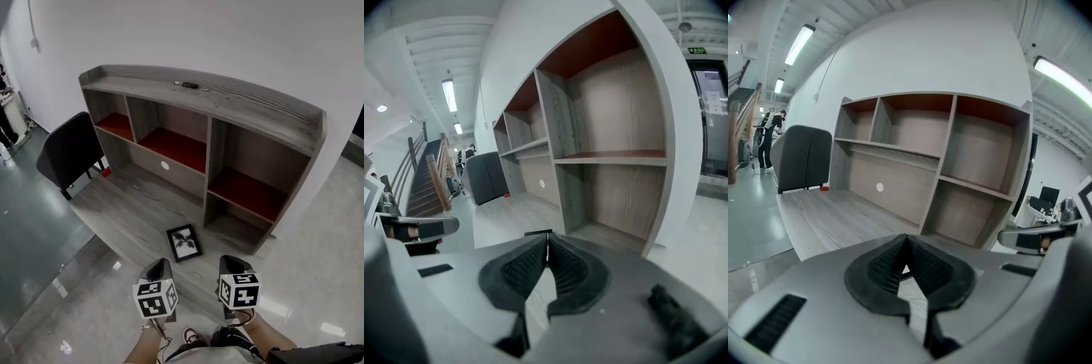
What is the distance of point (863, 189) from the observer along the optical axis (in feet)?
2.112

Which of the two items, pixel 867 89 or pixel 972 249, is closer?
pixel 972 249

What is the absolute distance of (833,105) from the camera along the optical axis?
0.739 m

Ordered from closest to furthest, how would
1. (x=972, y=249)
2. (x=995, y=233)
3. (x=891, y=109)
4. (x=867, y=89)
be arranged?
(x=972, y=249)
(x=995, y=233)
(x=891, y=109)
(x=867, y=89)

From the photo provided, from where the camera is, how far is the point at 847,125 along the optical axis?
1.865 ft

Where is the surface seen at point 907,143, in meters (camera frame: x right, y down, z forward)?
(-0.011, -0.183, 0.498)

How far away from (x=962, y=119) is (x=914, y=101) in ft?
0.690

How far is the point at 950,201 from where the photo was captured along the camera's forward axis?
45.3 cm

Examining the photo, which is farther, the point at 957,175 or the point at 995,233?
the point at 957,175

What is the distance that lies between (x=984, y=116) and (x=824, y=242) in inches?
28.76

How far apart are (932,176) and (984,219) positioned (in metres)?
0.294

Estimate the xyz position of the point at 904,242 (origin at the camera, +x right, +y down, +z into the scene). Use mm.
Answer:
(-5, 61, 101)

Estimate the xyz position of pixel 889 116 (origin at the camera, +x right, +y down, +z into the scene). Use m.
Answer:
(-0.100, -0.319, 0.472)

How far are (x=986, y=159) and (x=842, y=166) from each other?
80.0 centimetres

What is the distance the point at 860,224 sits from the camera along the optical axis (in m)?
0.405

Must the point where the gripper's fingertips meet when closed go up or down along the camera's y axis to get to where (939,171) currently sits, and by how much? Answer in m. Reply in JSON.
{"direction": "up", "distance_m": 0.085}

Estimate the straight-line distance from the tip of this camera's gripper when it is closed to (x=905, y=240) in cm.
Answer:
1.2

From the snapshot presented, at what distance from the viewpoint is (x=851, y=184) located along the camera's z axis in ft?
2.240

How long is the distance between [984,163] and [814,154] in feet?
3.059

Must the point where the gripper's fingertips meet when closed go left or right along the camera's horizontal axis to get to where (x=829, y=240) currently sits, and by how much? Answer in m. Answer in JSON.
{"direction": "left", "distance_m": 0.265}

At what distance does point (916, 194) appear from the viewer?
0.511m

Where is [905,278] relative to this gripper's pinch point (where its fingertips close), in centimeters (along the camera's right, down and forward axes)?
(-1.0, 20.8, 12.3)

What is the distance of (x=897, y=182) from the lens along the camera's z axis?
1.780 feet

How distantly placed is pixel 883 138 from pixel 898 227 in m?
0.427

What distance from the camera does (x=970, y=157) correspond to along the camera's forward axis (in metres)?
0.399

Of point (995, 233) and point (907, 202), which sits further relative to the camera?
point (907, 202)

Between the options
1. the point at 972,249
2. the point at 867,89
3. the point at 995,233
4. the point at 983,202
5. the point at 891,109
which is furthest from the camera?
the point at 867,89
